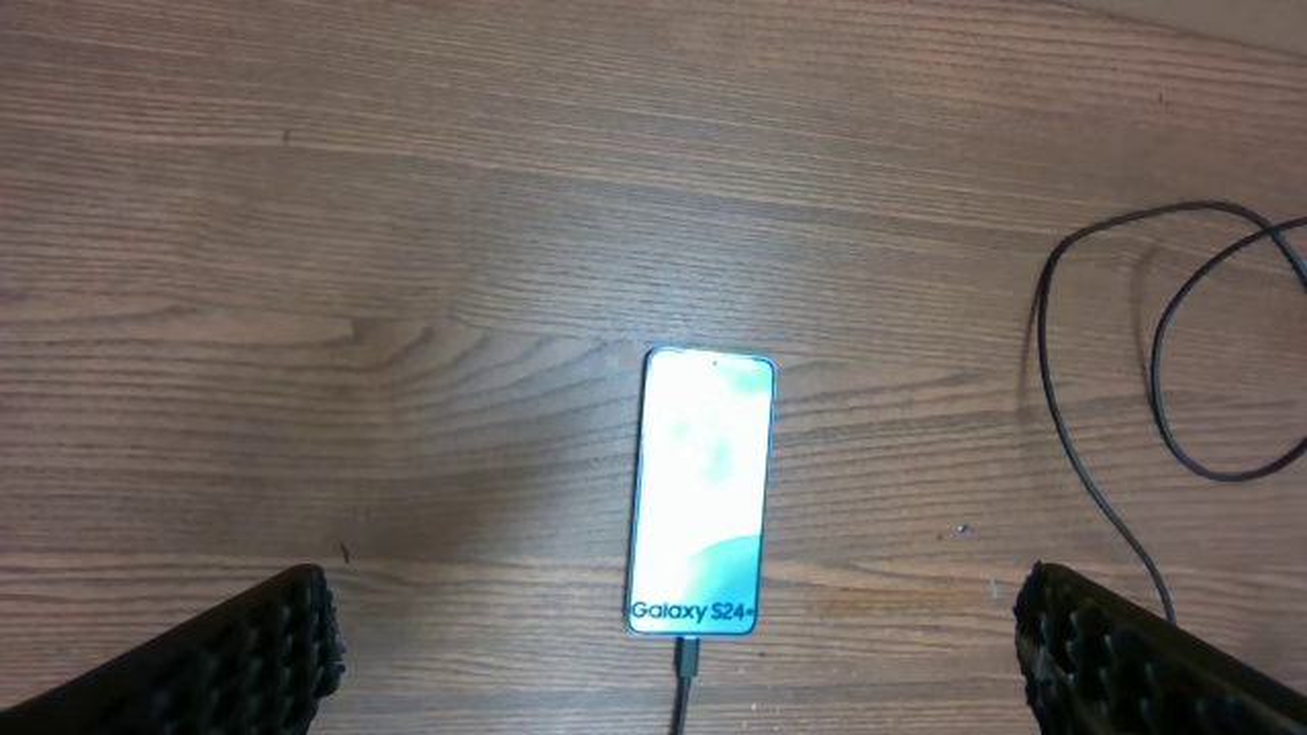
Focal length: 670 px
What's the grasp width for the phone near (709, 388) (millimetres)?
74 millimetres
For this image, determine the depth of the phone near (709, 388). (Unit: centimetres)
37.4 centimetres
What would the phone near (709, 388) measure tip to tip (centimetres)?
15.8 centimetres
